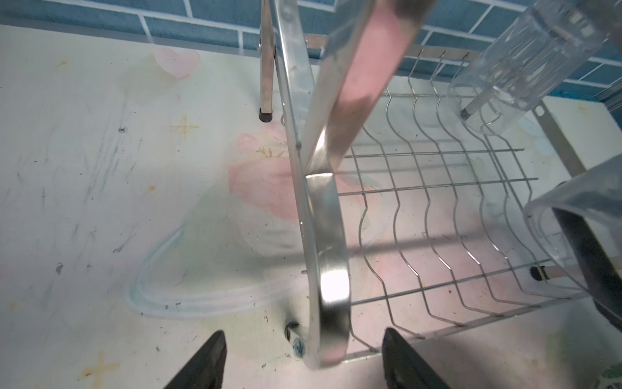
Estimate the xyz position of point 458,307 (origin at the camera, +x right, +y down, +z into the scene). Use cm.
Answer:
(16.8, 9.6, 23.6)

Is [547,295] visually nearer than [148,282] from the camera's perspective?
No

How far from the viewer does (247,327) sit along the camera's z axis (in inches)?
7.57

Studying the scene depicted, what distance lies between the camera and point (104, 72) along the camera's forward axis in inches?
9.89

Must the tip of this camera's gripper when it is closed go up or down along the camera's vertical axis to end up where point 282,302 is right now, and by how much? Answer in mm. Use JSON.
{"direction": "down", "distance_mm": 28}

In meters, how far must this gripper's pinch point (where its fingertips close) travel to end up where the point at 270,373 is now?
0.121

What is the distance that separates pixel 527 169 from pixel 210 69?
470 millimetres

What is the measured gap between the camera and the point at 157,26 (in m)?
0.294

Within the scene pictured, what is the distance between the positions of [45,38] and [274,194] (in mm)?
314

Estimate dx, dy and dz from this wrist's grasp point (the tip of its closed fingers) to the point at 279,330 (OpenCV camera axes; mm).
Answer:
(-21, 48, 103)

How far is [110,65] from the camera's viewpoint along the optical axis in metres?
0.256

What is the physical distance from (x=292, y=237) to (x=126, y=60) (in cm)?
28.1

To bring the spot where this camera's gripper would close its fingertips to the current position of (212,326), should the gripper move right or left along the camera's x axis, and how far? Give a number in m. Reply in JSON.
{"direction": "left", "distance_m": 0.077}

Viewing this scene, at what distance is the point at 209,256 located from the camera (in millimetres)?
206

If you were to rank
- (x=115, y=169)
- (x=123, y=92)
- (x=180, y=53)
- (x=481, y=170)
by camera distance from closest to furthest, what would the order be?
1. (x=115, y=169)
2. (x=123, y=92)
3. (x=180, y=53)
4. (x=481, y=170)

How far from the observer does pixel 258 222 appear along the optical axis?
225 mm

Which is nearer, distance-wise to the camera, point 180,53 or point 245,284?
point 245,284

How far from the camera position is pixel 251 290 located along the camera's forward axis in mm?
203

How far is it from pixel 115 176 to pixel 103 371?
15.7cm

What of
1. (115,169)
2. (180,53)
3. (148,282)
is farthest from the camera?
(180,53)

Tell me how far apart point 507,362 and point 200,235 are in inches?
13.28

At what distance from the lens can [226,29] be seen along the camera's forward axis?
0.999ft

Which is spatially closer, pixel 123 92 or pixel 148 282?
pixel 148 282

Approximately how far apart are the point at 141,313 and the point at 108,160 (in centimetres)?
14.5

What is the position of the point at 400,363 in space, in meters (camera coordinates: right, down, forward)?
(0.033, 0.048, 0.074)

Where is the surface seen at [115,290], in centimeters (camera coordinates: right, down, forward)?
(-15.8, 6.1, 18.4)

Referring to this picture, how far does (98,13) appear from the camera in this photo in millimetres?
276
